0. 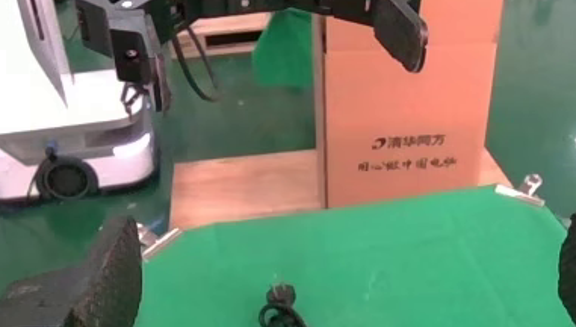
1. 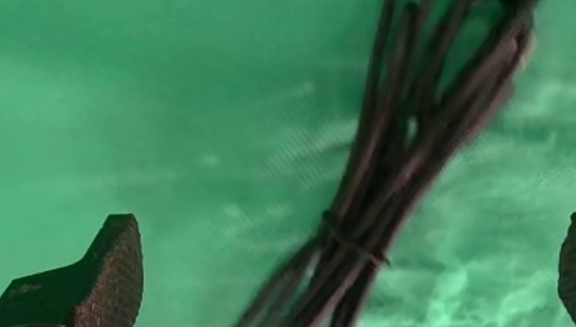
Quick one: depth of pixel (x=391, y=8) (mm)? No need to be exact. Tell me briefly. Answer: Approximately 161 millimetres.
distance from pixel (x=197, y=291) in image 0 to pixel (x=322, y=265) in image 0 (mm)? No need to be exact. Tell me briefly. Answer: About 169 millimetres.
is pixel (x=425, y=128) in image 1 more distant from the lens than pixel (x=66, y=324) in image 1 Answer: Yep
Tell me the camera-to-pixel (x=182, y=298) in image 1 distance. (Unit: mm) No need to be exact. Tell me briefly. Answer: About 182 millimetres from the camera.
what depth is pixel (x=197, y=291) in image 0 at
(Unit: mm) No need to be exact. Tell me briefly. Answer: Estimated at 851 millimetres.
